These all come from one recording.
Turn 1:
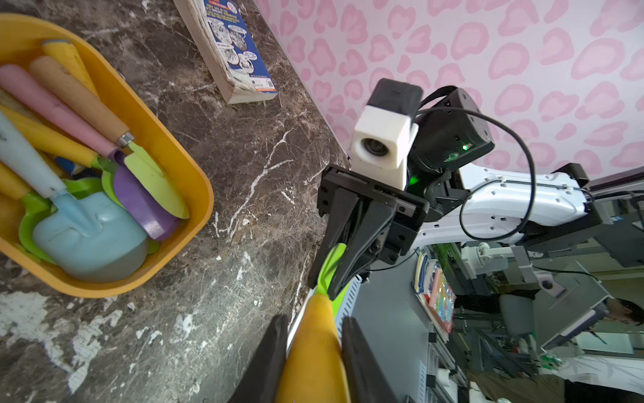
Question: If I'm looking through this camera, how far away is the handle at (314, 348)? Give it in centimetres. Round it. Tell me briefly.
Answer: Maybe 7 cm.

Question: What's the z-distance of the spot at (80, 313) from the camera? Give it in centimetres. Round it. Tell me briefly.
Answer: Roughly 23 cm from the viewpoint.

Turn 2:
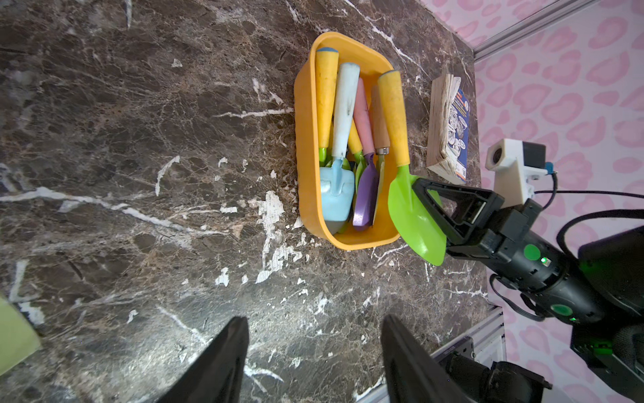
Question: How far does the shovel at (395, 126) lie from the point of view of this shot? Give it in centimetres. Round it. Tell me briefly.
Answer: 32 cm.

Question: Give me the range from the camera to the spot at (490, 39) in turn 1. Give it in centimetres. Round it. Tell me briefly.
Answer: Approximately 49 cm.

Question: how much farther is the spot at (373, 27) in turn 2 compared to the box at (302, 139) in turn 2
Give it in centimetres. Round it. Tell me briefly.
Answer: 14 cm farther.

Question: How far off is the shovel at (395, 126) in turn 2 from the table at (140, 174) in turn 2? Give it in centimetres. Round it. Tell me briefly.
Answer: Just about 31 cm.

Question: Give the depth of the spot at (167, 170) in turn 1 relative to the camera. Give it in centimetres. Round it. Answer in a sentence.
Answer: That's 29 cm.

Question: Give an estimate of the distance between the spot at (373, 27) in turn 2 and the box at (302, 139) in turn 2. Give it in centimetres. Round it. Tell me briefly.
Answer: Straight line: 29 cm.

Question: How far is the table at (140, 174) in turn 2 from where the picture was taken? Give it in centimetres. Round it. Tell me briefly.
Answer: Depth: 21 cm.

